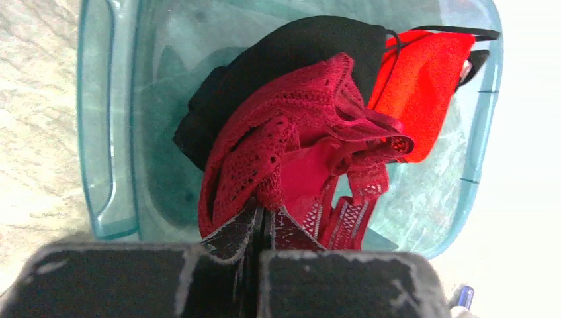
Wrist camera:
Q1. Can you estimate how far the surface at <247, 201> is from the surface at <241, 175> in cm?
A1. 1.3 cm

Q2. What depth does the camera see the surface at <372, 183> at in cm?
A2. 20.7 cm

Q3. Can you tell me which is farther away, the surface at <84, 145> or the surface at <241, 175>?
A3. The surface at <84, 145>

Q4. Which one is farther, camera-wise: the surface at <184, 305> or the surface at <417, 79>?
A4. The surface at <417, 79>

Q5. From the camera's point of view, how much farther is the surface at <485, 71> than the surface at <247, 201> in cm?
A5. 18.0 cm

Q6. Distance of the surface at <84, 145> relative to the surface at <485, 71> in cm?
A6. 36.8 cm

